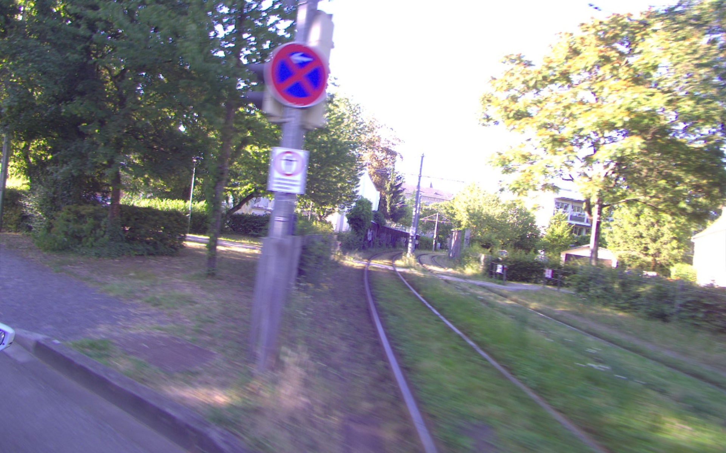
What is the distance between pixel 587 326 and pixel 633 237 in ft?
118

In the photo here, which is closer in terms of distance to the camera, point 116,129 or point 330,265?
point 116,129

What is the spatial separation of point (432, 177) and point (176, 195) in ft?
61.4

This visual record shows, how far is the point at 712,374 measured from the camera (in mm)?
5840

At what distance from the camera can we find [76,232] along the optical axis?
28.9 ft

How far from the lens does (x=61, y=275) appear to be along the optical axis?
6.80 metres

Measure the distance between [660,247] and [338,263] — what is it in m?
35.8

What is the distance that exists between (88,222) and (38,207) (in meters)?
3.07

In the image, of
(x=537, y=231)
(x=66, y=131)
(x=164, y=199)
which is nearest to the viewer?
(x=66, y=131)

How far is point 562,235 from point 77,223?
4555cm

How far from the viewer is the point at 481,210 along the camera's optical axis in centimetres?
3343

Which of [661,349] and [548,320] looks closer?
[661,349]

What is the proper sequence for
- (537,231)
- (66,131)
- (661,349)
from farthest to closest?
(537,231) → (66,131) → (661,349)

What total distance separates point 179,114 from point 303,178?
7.88 meters

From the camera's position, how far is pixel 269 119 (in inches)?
143

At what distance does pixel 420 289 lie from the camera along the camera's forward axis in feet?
38.7

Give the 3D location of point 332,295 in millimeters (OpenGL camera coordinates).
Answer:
(-743, -1305, -8590)

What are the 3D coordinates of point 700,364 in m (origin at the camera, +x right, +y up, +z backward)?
(5.65, -2.07, -6.27)

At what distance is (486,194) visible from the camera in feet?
109

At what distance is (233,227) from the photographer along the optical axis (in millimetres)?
32235

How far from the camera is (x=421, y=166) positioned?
24.4 m

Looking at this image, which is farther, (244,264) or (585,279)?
(585,279)

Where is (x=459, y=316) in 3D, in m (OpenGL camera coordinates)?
(2.03, -1.64, -8.00)
